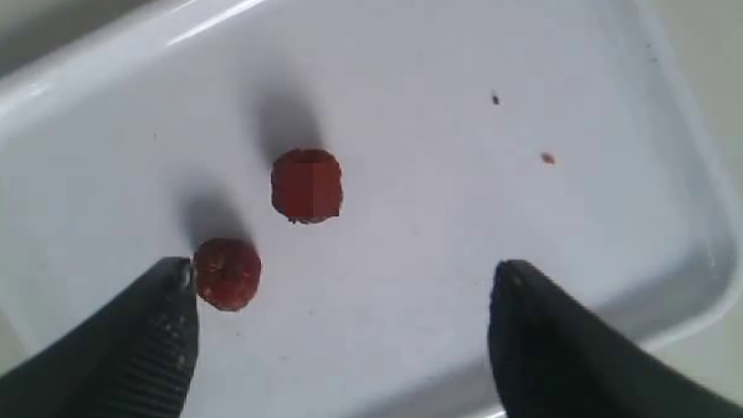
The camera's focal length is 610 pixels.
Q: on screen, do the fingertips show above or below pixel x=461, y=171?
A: below
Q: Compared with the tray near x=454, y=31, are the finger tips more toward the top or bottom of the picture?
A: bottom
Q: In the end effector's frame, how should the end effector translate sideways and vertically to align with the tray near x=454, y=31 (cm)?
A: right: 4.2cm, up: 2.8cm
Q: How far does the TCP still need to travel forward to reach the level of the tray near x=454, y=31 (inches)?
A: approximately 4.7in
